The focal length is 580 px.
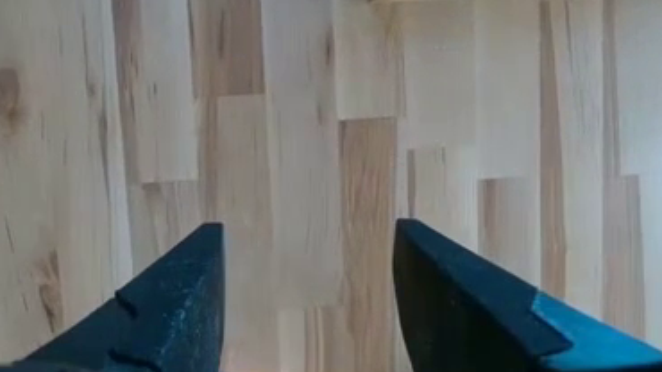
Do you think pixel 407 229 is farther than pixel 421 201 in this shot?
No

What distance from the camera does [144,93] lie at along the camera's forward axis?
0.34 m

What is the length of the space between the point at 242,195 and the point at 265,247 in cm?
3.6

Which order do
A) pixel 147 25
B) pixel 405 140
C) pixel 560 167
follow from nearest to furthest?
pixel 147 25
pixel 405 140
pixel 560 167

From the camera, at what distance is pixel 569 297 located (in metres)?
0.42

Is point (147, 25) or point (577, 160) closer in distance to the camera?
point (147, 25)

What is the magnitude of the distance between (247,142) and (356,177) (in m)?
0.07

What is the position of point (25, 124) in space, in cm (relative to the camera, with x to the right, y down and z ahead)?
(-18.1, -3.6, 32.2)

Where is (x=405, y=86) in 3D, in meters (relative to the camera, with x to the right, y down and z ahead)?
(0.046, -0.063, 0.371)

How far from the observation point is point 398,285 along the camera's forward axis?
0.10 metres

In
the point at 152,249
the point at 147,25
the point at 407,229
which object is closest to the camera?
the point at 407,229

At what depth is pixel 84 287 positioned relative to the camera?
345 mm

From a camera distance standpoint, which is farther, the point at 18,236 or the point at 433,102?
the point at 433,102

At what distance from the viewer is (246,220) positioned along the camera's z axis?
361 millimetres

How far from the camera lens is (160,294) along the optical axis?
2.87 inches

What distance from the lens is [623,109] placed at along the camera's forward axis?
1.335ft

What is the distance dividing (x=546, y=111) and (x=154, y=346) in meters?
0.38

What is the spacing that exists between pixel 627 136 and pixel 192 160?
288mm

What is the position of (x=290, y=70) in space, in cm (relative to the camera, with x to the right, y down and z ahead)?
(-2.5, -7.1, 35.3)

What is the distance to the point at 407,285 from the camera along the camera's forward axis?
100mm

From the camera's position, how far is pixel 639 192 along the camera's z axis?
419 mm

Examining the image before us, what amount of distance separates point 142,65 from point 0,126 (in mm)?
91

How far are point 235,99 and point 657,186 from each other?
0.958 feet
